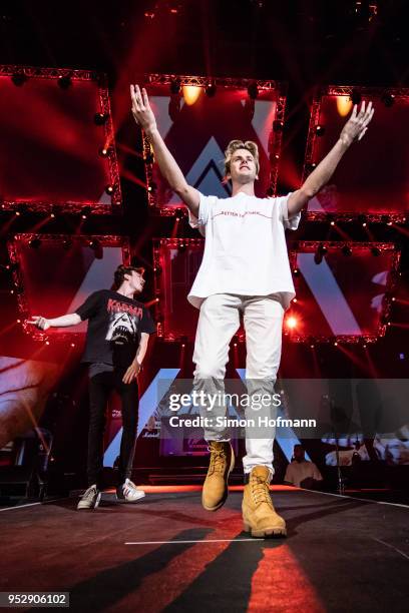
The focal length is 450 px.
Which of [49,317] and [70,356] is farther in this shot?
[70,356]

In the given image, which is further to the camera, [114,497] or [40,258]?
[40,258]

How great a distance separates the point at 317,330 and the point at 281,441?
3.60m

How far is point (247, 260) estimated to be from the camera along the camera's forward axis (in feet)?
7.70

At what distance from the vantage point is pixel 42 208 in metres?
7.20

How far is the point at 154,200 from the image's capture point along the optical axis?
7180 mm

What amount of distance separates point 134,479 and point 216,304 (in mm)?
8039

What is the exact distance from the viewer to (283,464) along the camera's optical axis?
11156 millimetres

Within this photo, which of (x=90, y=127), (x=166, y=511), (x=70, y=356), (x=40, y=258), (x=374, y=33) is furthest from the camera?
(x=70, y=356)

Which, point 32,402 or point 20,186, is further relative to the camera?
point 32,402

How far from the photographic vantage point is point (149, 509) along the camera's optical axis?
9.60 ft

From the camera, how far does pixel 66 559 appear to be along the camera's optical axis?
57.2 inches

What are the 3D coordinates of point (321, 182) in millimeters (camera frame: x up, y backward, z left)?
(595, -2176, -562)

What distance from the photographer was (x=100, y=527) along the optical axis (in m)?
2.13

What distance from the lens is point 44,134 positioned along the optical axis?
6.30 m

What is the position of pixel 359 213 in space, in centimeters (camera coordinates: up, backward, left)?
(152, -744, -255)

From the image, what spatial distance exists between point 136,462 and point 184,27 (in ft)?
29.3

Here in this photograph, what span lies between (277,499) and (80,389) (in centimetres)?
825

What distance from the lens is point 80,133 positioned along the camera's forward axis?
6320 mm

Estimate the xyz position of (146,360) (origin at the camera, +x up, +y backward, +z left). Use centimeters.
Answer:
(-134, -1127, 144)

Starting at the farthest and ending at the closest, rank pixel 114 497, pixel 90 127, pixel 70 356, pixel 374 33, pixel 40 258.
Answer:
pixel 70 356, pixel 40 258, pixel 90 127, pixel 374 33, pixel 114 497

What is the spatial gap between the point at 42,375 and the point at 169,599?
1001 centimetres

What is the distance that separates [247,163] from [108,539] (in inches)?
80.0
